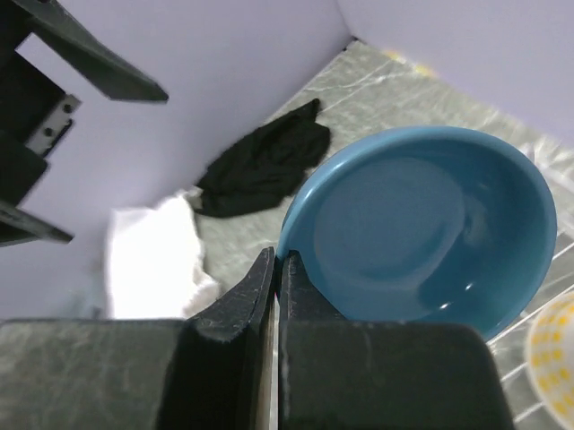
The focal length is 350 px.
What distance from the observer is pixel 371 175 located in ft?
0.496

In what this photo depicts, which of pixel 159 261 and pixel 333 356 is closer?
pixel 333 356

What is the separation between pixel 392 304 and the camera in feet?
0.583

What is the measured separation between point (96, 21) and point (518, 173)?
24.88 inches

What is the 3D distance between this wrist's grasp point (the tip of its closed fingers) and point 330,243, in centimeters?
2.7

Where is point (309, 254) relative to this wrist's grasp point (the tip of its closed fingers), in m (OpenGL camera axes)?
(0.013, 0.000, -0.010)

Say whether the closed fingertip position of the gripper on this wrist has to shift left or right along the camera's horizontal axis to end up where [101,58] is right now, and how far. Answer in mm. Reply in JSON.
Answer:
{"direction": "left", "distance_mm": 98}

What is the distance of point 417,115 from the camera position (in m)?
0.523

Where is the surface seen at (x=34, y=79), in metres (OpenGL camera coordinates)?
(-0.165, 0.085, -0.222)

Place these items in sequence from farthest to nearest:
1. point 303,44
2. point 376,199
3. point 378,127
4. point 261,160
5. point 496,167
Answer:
point 303,44 → point 261,160 → point 378,127 → point 376,199 → point 496,167

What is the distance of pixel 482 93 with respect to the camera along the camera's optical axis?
18.43 inches

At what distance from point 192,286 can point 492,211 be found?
0.463 m

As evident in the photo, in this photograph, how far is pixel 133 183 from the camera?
728 mm

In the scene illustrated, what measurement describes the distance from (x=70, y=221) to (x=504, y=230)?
79.6cm

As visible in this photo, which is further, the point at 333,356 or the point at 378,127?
the point at 378,127

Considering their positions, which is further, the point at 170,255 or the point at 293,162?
the point at 170,255

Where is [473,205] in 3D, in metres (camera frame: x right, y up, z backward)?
(0.082, 0.003, -0.160)

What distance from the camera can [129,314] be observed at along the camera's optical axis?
62.7 cm

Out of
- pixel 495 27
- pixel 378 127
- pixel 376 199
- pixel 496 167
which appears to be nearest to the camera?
pixel 496 167

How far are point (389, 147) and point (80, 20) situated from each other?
2.000 ft

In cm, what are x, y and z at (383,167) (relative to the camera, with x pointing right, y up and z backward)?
(3.8, 1.9, -15.0)

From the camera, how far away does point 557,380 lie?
249 mm

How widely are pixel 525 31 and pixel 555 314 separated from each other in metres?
0.267

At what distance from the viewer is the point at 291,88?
29.43 inches

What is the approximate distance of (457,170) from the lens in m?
0.150

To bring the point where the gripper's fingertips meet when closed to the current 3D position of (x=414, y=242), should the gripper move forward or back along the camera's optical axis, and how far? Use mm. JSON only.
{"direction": "forward", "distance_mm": 22}

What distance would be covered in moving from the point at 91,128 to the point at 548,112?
694mm
